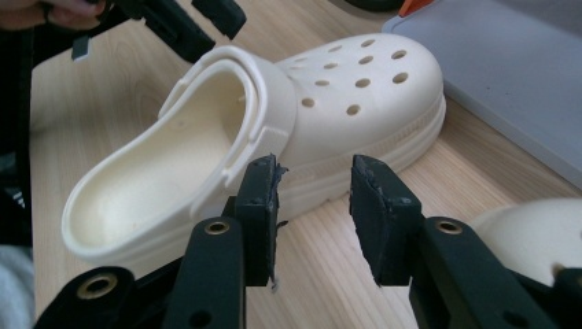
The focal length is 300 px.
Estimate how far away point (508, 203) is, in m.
0.19
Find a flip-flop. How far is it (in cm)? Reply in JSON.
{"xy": [345, 100], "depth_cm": 16.7}
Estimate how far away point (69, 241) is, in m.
0.17
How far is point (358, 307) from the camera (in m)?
0.17
